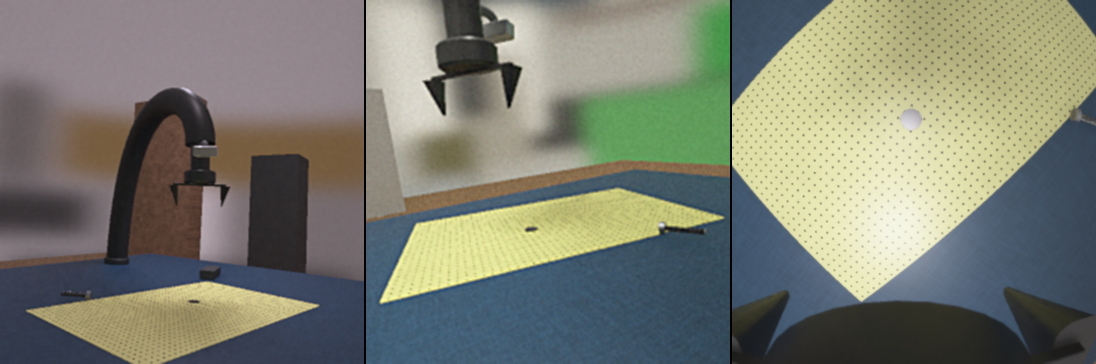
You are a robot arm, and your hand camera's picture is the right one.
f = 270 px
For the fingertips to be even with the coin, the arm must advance 206 millimeters.
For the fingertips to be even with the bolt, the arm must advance 184 millimeters.
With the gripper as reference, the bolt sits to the right.
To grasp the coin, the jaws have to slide right.
